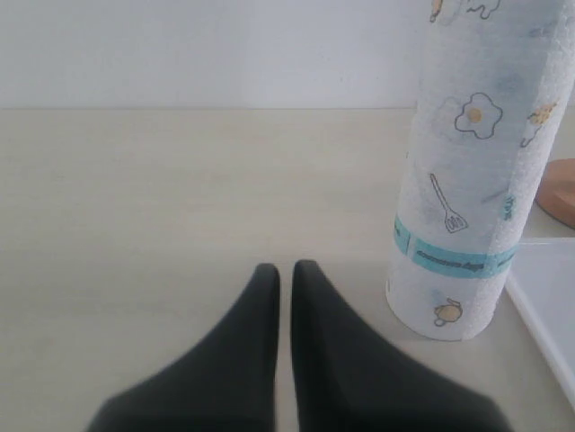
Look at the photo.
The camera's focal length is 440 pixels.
The distance from the fingertips to the roll is 173mm.
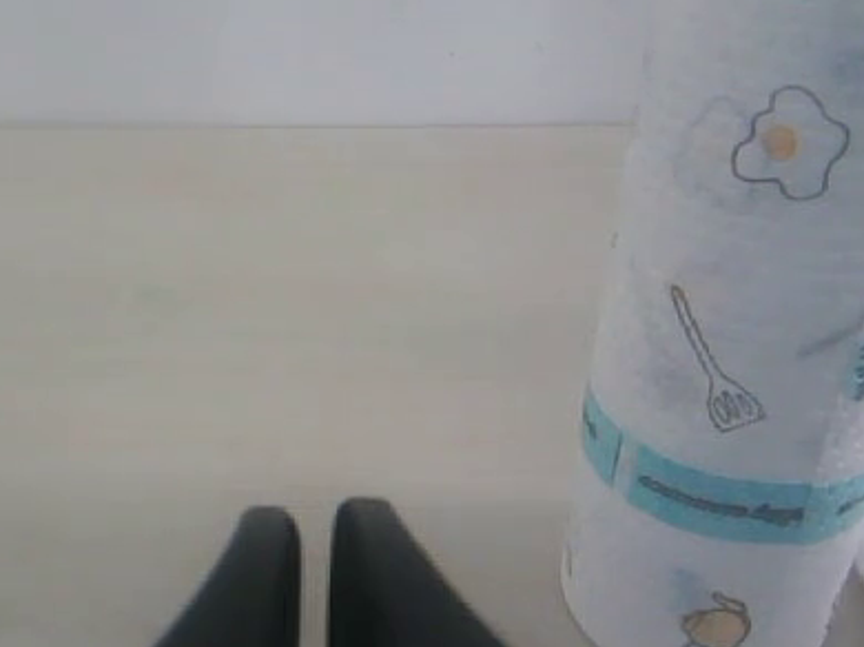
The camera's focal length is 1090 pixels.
The distance from the fingertips to the roll is 173mm.
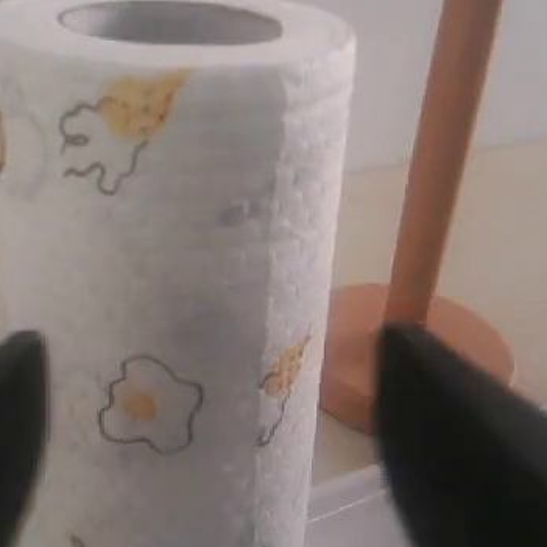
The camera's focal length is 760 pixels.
The distance from the fingertips to the roll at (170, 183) is 44mm.
